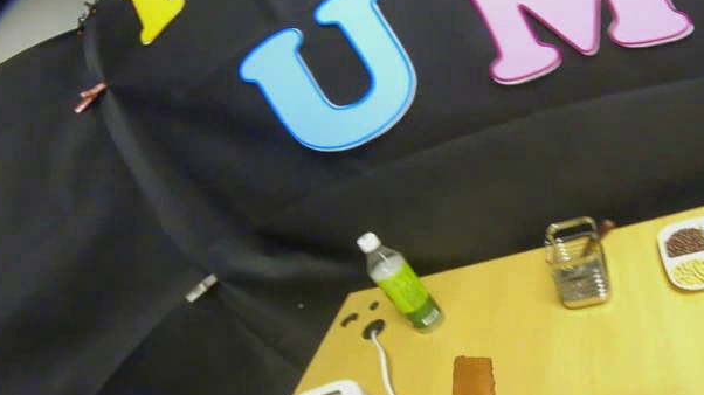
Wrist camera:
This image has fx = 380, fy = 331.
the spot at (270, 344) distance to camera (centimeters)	102
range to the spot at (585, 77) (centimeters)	49
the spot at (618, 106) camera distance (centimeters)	49
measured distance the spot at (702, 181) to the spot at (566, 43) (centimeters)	37
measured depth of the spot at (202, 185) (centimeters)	93
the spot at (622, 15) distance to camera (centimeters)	41
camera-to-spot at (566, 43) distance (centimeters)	48
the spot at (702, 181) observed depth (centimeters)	46
